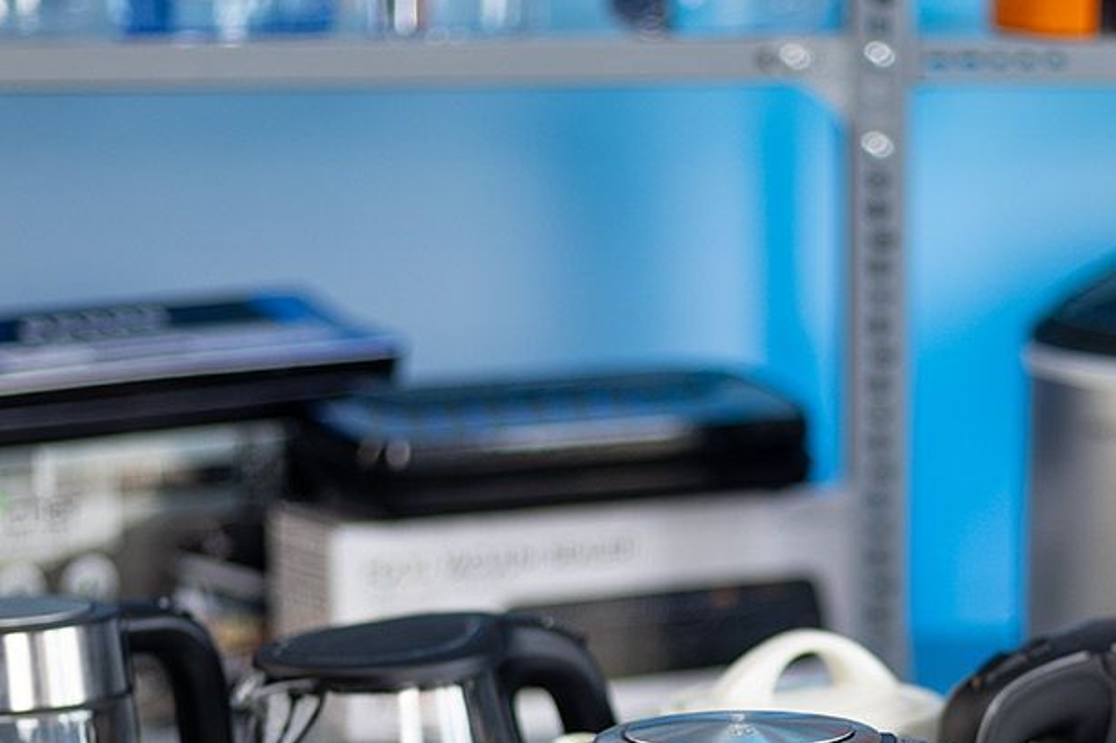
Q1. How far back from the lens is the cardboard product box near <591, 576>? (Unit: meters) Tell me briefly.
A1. 2.70 m or so.

